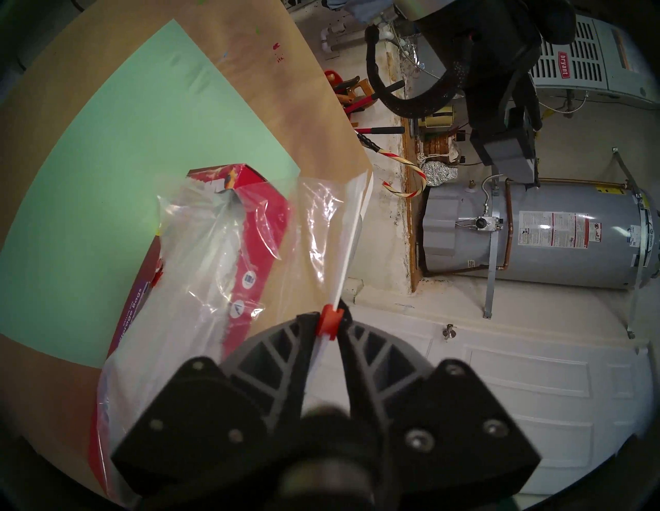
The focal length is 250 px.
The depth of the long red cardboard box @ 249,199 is 0.17 m.
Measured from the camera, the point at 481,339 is 1.25 m away.
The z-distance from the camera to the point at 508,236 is 1.26 m.
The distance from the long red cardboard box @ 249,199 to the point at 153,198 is 0.09 m.
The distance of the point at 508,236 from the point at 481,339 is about 0.58 m.
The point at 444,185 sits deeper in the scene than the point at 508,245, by 0.28 m.
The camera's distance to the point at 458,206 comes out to 1.41 m.
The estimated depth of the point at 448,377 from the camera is 0.07 m.
